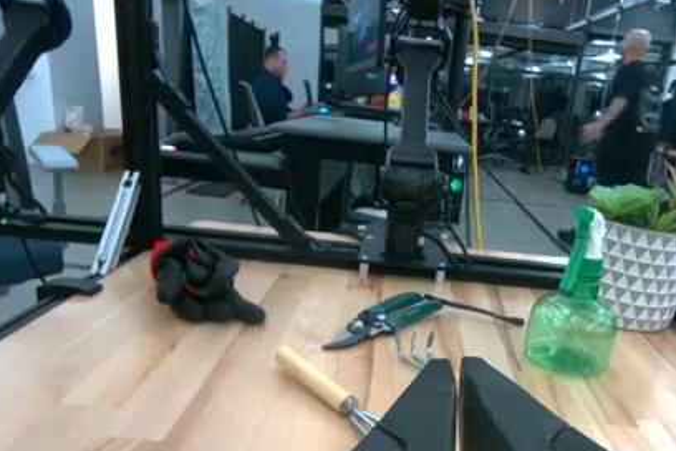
Along the tool axis, the green spray bottle near 570,334 sits beyond the tool tip by 0.364 meters.
In the left-right direction, the green spray bottle near 570,334 is displaced from the claw by 0.144 meters to the right.
